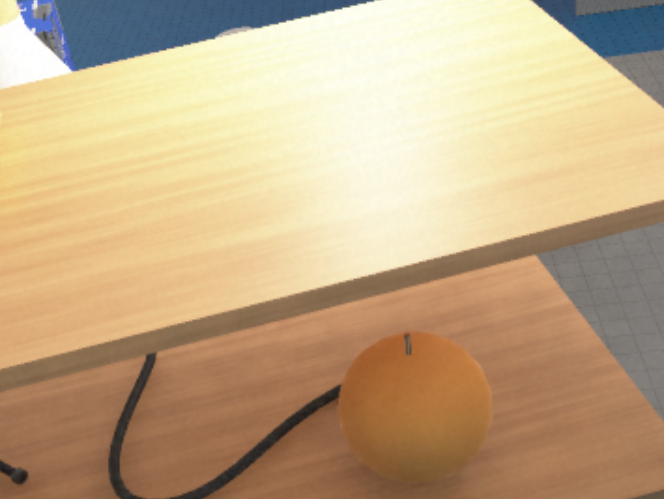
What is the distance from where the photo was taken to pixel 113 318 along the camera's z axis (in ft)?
1.086

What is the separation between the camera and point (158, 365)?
54.4 centimetres

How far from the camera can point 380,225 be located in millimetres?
357

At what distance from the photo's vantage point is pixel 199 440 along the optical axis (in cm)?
49.2

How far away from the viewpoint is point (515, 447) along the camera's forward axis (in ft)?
1.517

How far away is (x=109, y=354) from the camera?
0.324 m

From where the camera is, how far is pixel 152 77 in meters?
0.490
